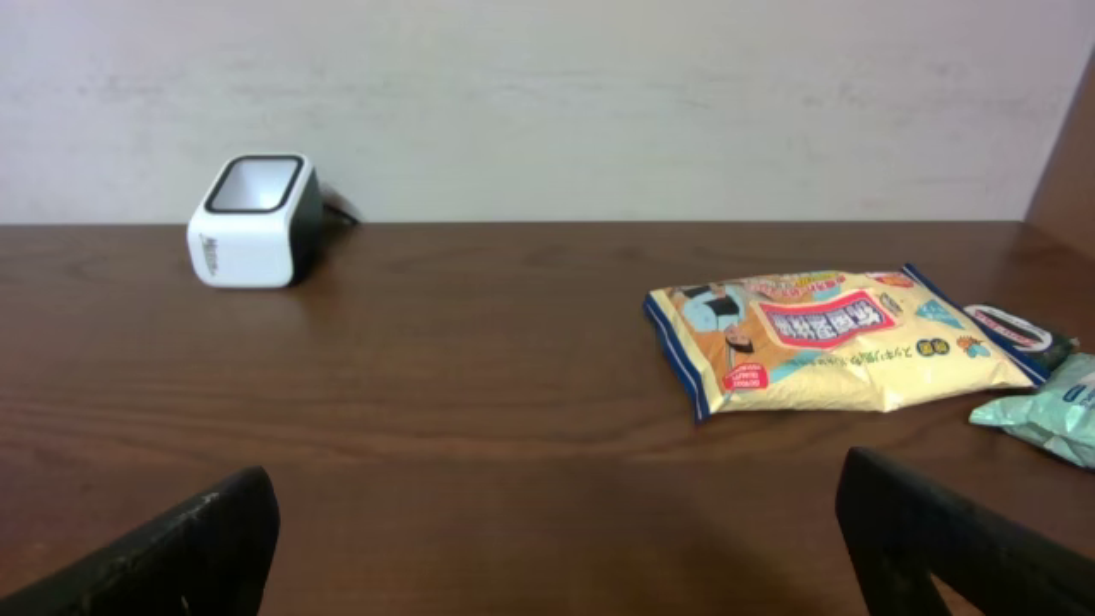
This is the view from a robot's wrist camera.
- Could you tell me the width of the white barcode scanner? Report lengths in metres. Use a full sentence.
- To grasp the white barcode scanner, the gripper must open about 0.107 m.
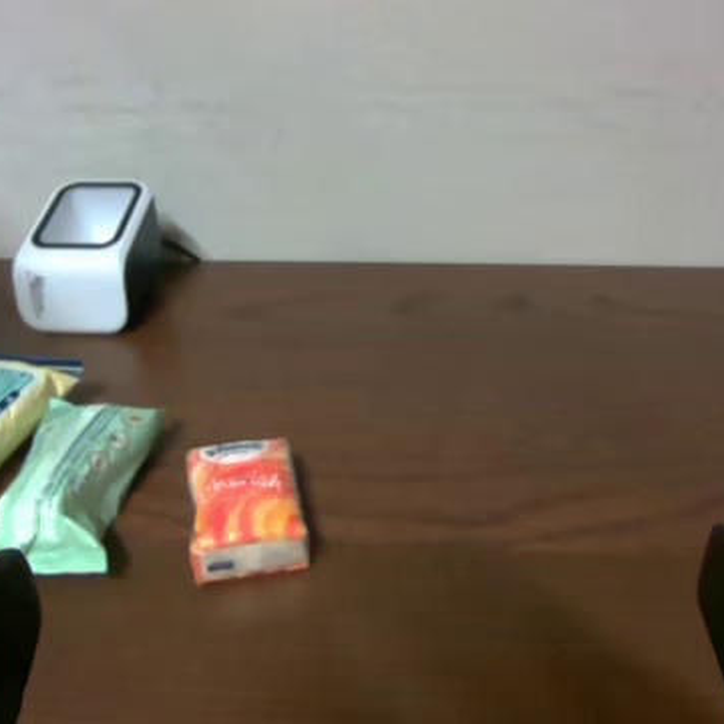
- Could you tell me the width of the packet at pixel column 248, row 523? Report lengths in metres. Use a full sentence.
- To grasp the packet at pixel column 248, row 523, the gripper must open about 0.047 m.
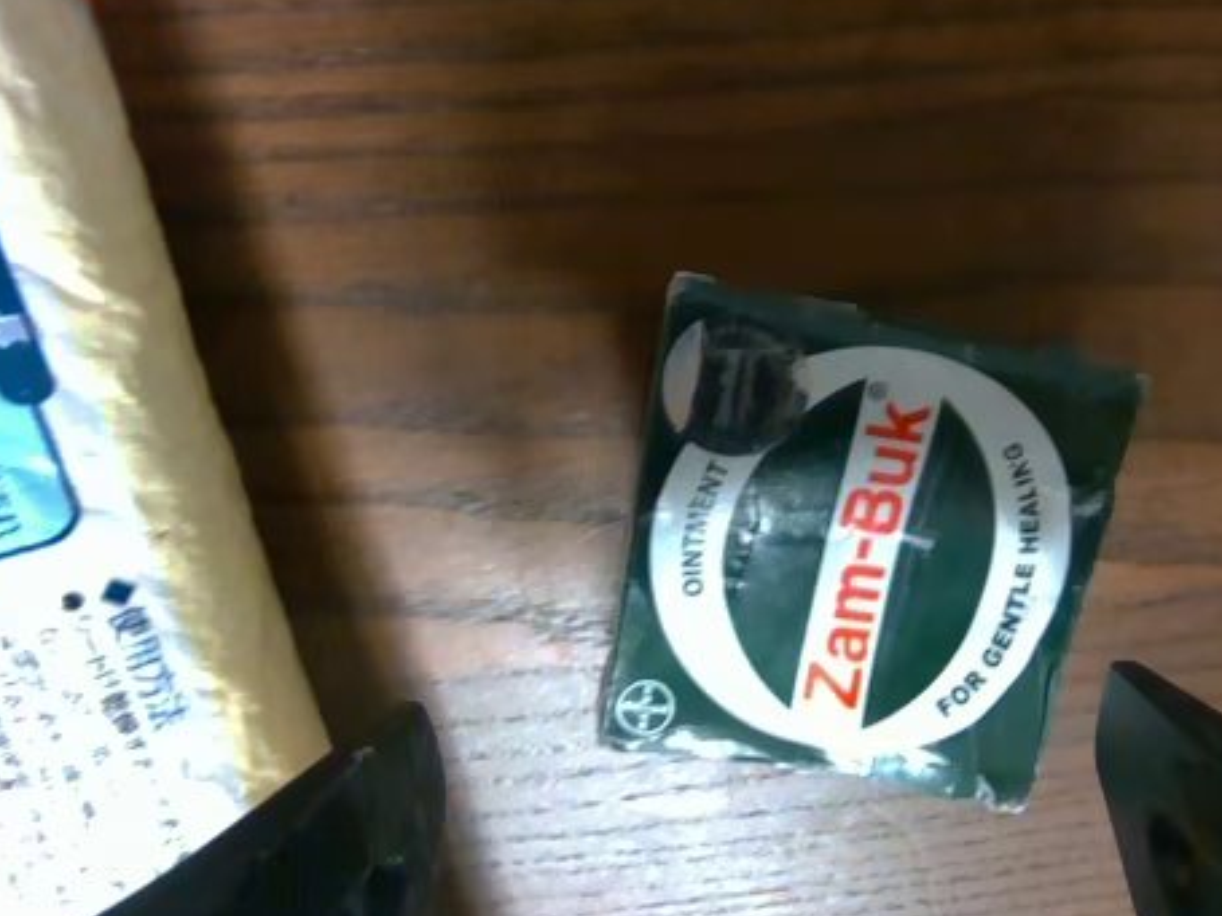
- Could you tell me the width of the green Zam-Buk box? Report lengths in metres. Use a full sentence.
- To grasp the green Zam-Buk box, the gripper must open about 0.061 m.
